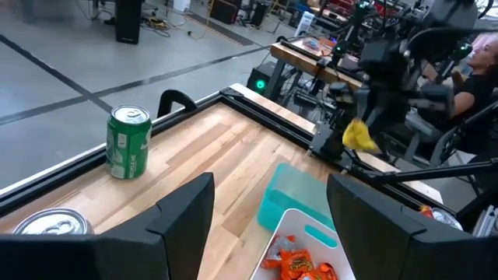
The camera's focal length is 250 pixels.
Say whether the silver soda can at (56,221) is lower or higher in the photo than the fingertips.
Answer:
The silver soda can at (56,221) is lower in the photo.
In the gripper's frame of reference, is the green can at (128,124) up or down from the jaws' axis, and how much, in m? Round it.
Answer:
The TCP, moving up or down in the end effector's frame to center on the green can at (128,124), needs to go 0.05 m down.
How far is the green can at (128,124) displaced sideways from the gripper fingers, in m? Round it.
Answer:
Just about 0.19 m left.
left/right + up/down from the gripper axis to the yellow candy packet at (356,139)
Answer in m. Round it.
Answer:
Move the gripper 0.15 m right and 0.07 m down.
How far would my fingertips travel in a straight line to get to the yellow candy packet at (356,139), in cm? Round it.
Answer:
Something like 31 cm.
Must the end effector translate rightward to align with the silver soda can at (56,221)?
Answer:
no
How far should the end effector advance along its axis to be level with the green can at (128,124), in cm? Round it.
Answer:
I'd say 26 cm.
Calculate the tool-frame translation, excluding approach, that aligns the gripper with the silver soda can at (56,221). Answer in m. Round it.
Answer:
The sideways and vertical offset from the gripper's axis to the silver soda can at (56,221) is 0.19 m left and 0.09 m down.
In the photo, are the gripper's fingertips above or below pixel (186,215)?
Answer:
The gripper's fingertips appear above pixel (186,215) in the photo.
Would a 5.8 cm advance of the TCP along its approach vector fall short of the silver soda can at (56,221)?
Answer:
yes
